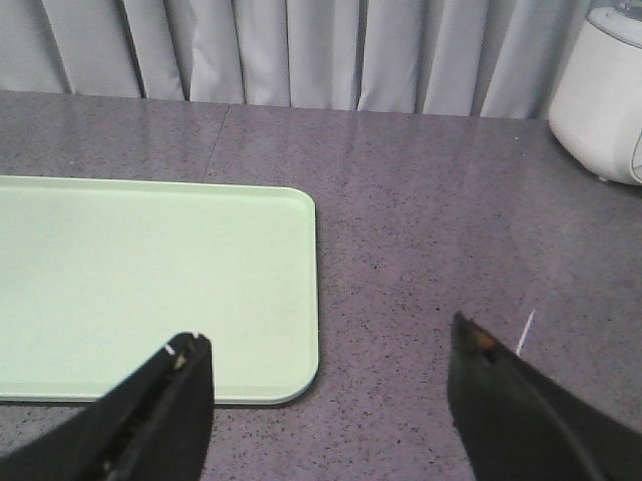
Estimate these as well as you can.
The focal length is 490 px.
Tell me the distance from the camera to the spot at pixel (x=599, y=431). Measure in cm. 7.0
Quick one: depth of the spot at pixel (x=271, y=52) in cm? 70.0
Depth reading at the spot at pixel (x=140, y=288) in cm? 41.7
